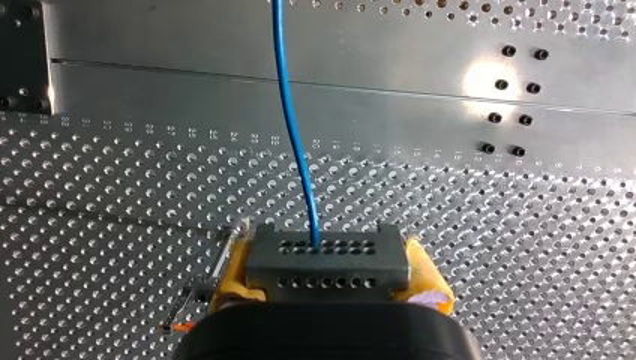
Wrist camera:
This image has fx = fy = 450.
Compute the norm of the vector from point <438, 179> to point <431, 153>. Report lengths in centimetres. 2.8 centimetres
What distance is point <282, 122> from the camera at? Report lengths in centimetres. 43.2 centimetres
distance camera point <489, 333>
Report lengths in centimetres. 50.9 centimetres
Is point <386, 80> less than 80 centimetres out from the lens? yes
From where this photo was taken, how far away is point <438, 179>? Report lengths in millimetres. 451 millimetres
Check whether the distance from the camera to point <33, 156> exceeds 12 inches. yes
